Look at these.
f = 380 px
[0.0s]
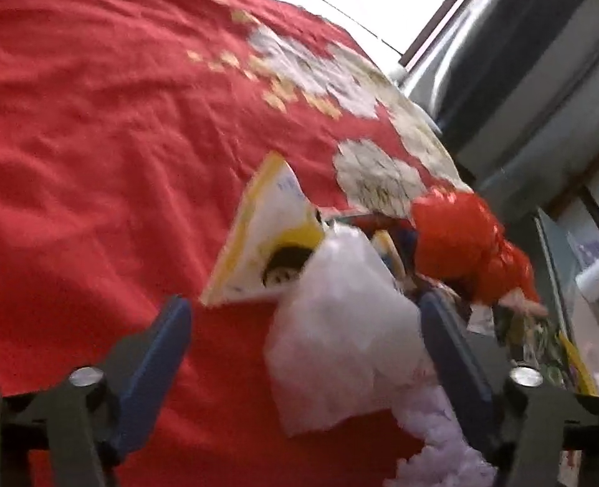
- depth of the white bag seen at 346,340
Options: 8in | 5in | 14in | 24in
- 5in
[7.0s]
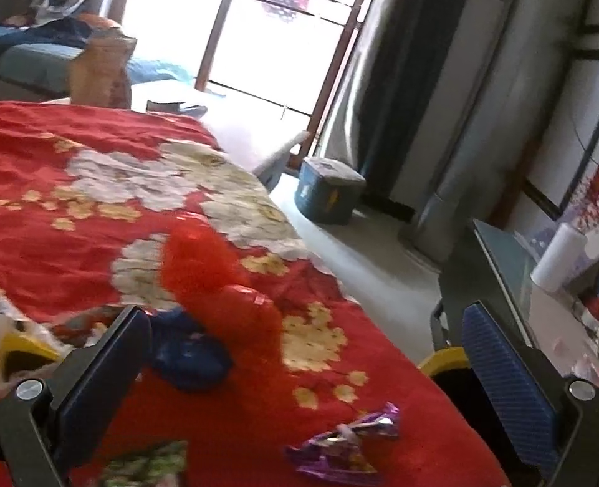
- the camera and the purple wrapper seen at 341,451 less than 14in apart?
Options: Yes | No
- Yes
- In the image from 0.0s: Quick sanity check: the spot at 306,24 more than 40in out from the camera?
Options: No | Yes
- No
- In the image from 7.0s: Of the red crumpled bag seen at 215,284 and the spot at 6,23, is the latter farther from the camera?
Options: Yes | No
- Yes
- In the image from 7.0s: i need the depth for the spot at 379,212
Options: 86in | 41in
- 86in
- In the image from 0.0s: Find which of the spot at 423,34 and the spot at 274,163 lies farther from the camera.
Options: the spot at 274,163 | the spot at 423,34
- the spot at 423,34
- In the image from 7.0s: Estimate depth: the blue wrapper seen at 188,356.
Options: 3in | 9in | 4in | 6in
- 9in
